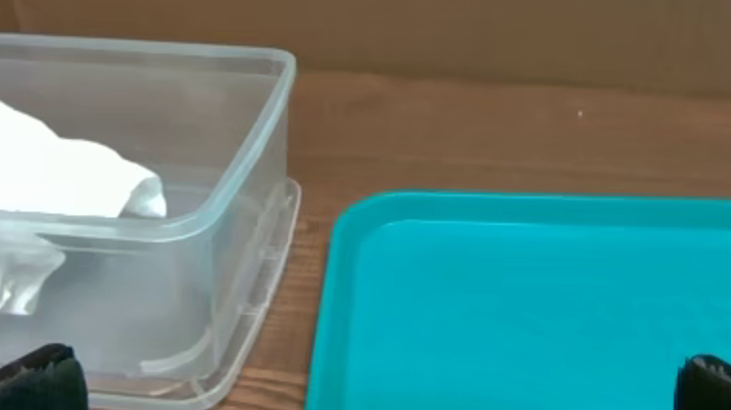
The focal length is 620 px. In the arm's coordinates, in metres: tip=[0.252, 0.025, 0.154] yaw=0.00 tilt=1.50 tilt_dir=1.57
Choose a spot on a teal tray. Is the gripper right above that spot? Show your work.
Teal tray: pixel (522, 309)
Where the gripper would land: below the image
Error right in the image ≈ 0.083 m
Error up in the image ≈ 0.184 m
Image right, in the arm's axes = (cos(yaw), sin(yaw)) = (cos(0.00), sin(0.00)) = (1.000, 0.000)
Image up, in the arm's axes = (-sin(yaw), cos(yaw)) = (0.000, 1.000)
Move = error right × image right + error up × image up = 0.083 × (1.000, 0.000) + 0.184 × (0.000, 1.000) = (0.083, 0.184) m
Target = tip + move = (0.252, 0.025) + (0.083, 0.184) = (0.335, 0.209) m
Length of the move = √(0.083² + 0.184²) = 0.202 m
Lined up (within 0.02 m)? 0.202 ≥ 0.02, so no
